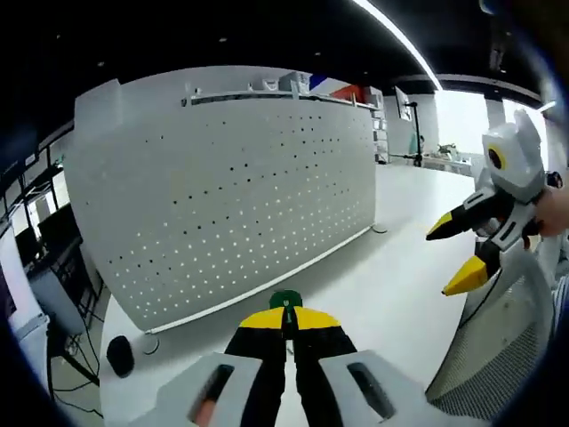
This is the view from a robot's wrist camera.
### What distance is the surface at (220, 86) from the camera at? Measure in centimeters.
About 221.0 centimeters.

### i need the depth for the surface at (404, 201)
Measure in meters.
The surface at (404, 201) sits about 0.740 meters away.

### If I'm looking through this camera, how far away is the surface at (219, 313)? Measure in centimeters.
33.1 centimeters, roughly.

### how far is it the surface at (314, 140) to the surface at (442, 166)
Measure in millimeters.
Around 3188 millimeters.

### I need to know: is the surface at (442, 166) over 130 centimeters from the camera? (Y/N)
Y

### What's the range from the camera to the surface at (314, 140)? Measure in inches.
14.5 inches from the camera.

